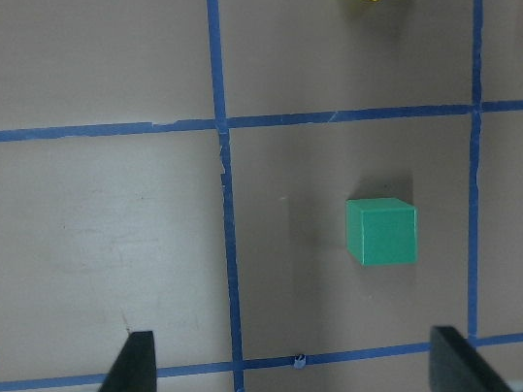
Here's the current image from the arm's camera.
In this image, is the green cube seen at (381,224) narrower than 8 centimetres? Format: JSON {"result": true}
